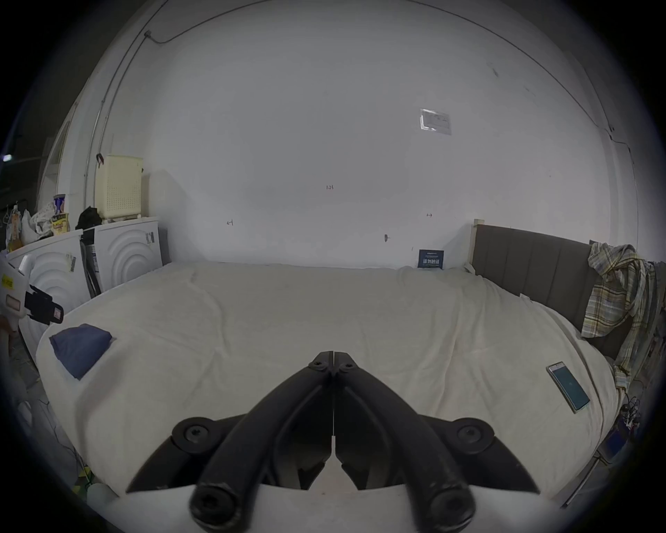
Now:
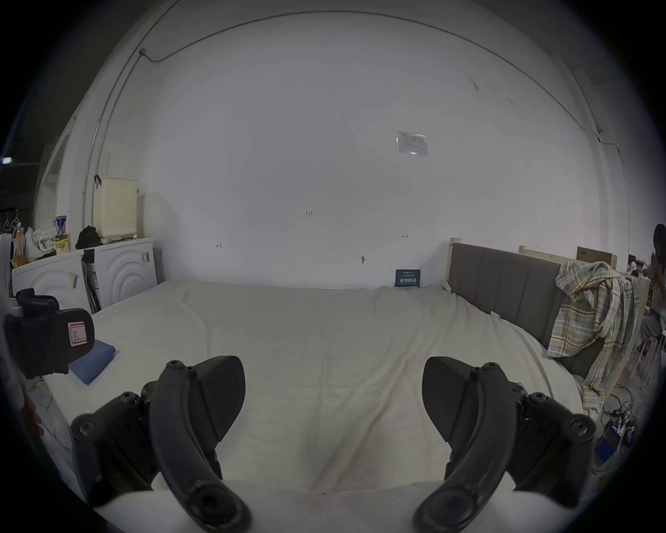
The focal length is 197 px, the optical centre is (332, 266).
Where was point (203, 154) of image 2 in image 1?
[214, 129]
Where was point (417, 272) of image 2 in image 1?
[441, 253]
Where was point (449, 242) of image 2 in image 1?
[472, 223]
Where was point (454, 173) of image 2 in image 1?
[476, 154]
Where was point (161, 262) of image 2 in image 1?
[167, 242]
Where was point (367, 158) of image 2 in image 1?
[390, 133]
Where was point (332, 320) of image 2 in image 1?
[363, 299]
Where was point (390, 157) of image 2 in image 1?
[413, 134]
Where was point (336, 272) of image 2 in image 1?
[357, 251]
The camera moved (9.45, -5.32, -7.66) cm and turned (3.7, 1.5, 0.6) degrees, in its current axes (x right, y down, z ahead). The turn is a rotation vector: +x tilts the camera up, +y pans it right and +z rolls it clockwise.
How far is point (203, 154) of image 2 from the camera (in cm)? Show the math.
Match in image 1: (214, 129)
Lens distortion: too large to triangulate
Depth by eye: about 110.5 cm
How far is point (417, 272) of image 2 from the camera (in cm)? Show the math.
Match in image 1: (441, 253)
Lens distortion: too large to triangulate
Depth by eye: about 124.1 cm
